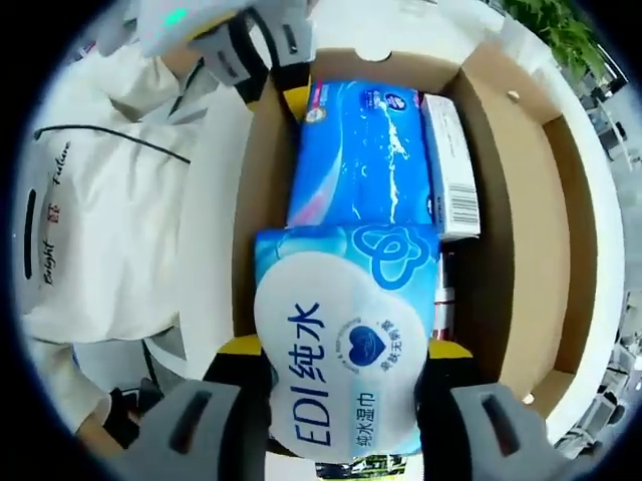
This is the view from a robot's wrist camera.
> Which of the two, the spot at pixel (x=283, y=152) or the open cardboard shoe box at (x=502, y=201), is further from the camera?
The spot at pixel (x=283, y=152)
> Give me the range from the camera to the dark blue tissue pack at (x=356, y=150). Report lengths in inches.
5.1 inches
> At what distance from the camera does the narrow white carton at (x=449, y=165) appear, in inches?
4.8 inches
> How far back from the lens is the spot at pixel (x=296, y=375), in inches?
2.6 inches
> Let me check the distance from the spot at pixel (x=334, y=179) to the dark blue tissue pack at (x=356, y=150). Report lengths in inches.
1.0 inches
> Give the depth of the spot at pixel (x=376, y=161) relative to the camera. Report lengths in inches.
5.1 inches
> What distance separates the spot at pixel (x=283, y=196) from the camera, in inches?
6.1 inches
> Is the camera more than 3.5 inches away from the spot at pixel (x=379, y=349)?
No
